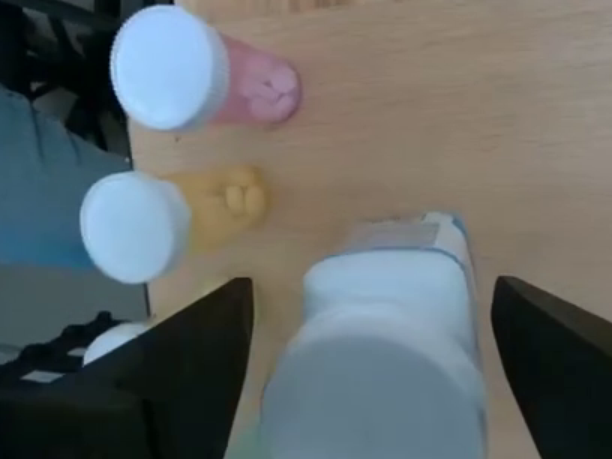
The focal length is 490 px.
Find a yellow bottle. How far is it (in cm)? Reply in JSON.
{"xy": [155, 219], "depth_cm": 11.1}
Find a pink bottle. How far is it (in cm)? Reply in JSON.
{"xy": [195, 78], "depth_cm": 10.2}
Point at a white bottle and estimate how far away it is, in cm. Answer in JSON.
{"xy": [372, 410], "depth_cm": 8.2}
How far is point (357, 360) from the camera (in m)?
0.081
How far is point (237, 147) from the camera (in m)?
0.170
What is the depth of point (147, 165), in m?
0.179
